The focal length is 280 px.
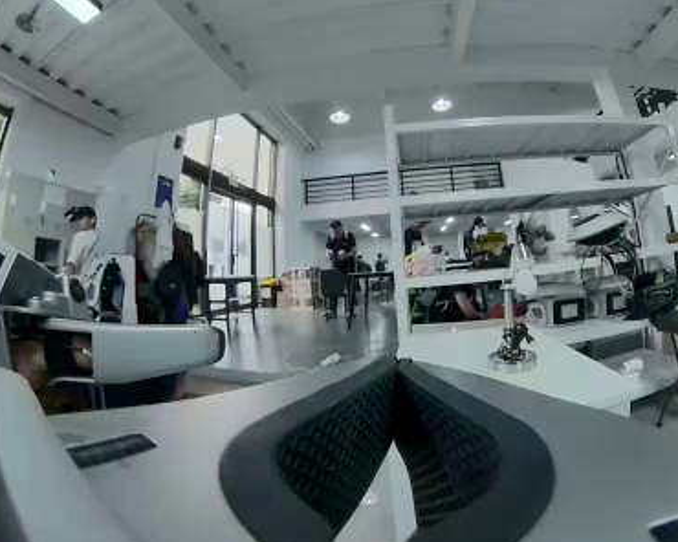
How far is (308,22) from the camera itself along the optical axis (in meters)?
1.535

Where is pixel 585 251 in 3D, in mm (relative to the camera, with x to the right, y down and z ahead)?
(1297, -47, 1115)

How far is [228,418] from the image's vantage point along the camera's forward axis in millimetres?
73

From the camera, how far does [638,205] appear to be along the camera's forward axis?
131.2 cm

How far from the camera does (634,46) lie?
1.038 metres

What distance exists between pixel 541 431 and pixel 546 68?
2669 millimetres

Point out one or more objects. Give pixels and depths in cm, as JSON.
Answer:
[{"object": "desk lamp", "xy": [512, 325], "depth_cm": 70.8}, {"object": "white table", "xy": [592, 381], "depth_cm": 50.0}]

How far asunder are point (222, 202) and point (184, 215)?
106.0cm

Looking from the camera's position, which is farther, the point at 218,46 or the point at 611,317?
the point at 218,46

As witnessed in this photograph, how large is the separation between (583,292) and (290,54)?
2.775 meters

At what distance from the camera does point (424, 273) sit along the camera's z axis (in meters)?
1.437

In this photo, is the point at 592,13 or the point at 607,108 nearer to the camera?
the point at 592,13

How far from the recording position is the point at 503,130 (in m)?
1.257

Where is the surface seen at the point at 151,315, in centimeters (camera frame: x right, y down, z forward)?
(-219.2, 58.0, 310.8)

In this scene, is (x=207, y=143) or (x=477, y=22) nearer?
(x=477, y=22)

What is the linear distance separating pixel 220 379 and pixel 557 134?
339.5 cm

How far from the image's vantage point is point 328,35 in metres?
1.660

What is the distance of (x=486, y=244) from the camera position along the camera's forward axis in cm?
151.1
